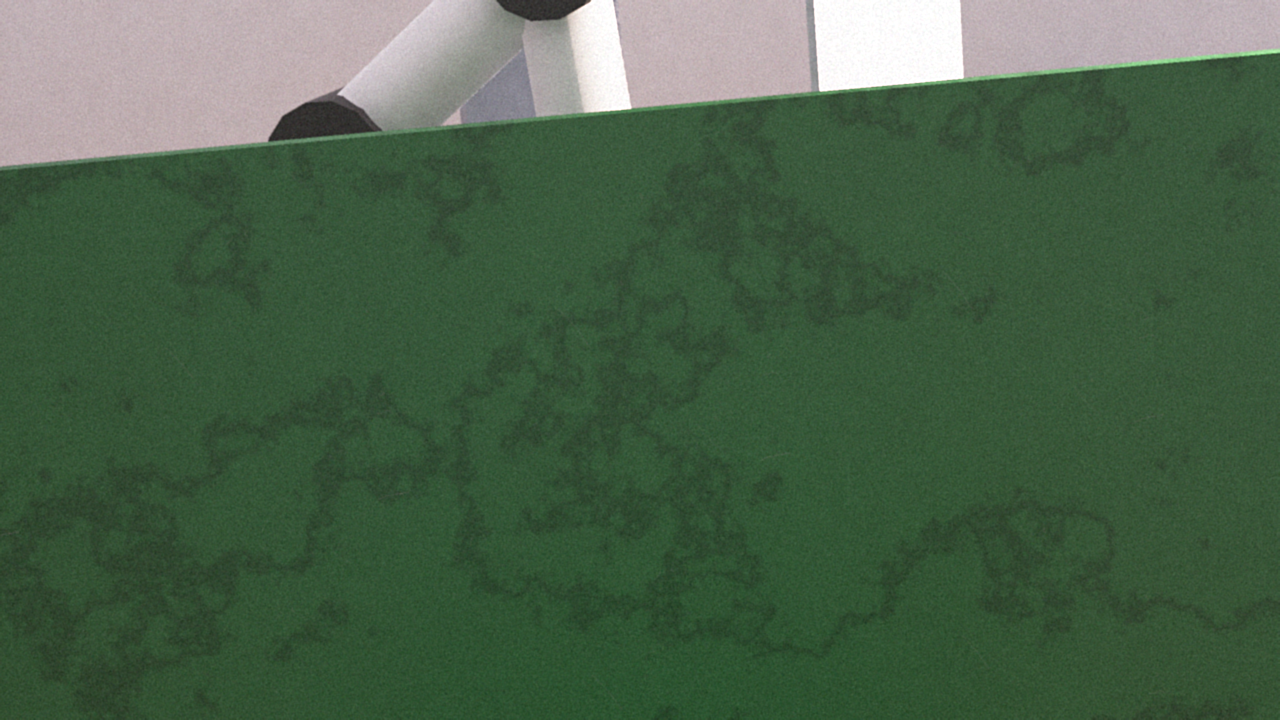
**Question:** Estimate depth: pixel (530, 0). Use a full sentence.
**Answer:** The depth of pixel (530, 0) is 1.65 metres.

**Question:** Based on this photo, what's the distance between pixel (684, 478) and pixel (543, 81)? Use a full sentence.
**Answer:** Measured in 3D, the distance from pixel (684, 478) to pixel (543, 81) is 0.42 metres.

**Question:** Could you estimate how far pixel (531, 63) is from the camera? Use a full sentence.
**Answer:** From the viewpoint of this photo, pixel (531, 63) is 1.69 metres away.

**Question:** Find the distance between pixel (833, 4) and the camera. Use a full sentence.
**Answer:** From the lens, pixel (833, 4) is about 1.69 metres away.

**Question:** In this image, is pixel (250, 596) over 3.4 metres away from the camera?
**Answer:** no

